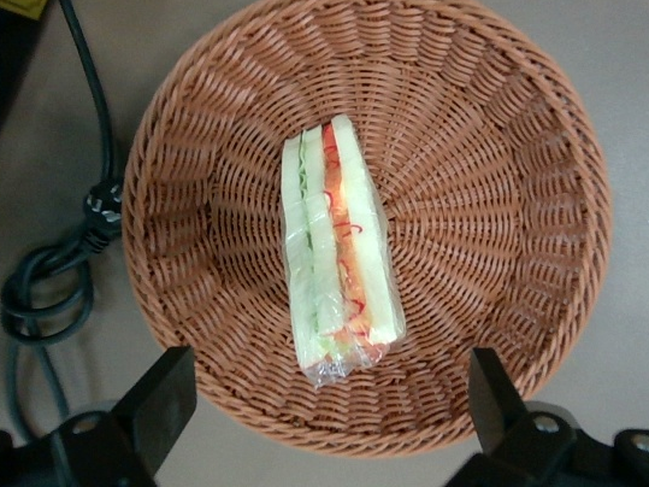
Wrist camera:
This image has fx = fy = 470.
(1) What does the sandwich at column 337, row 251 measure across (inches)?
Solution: 2.1
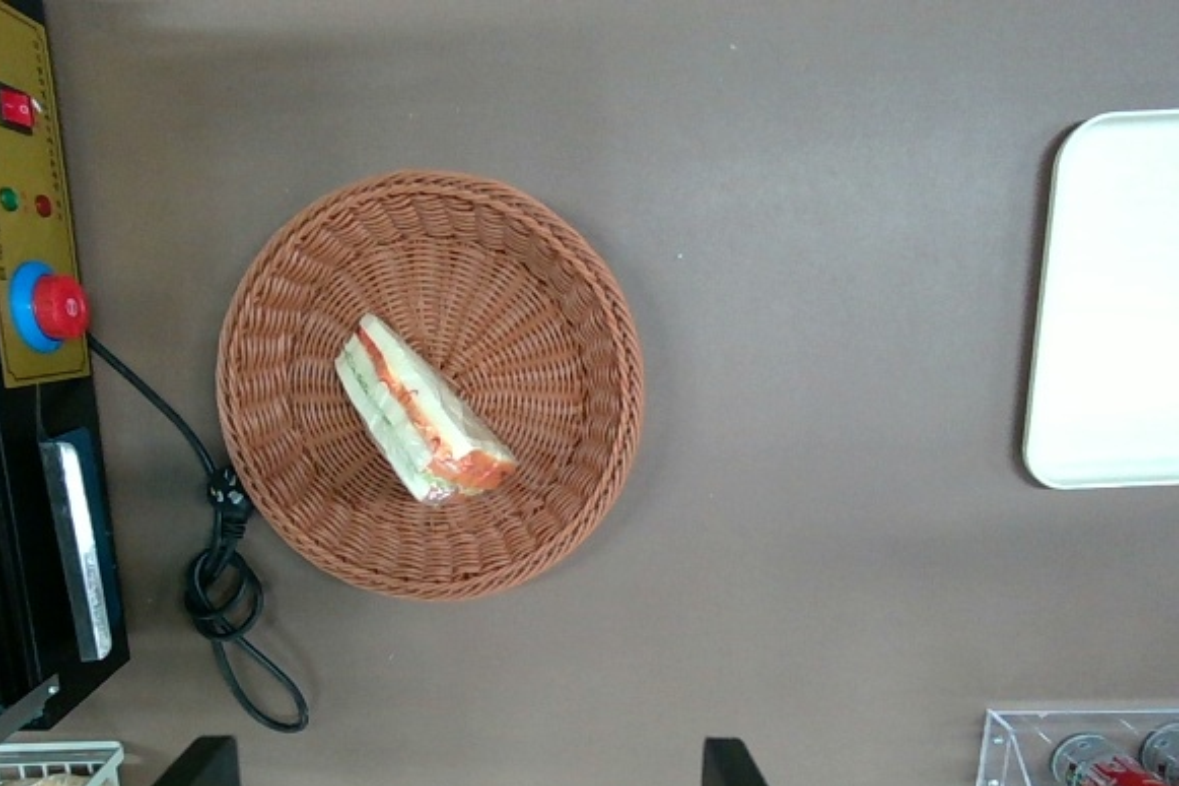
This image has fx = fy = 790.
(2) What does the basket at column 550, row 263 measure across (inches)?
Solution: 11.5
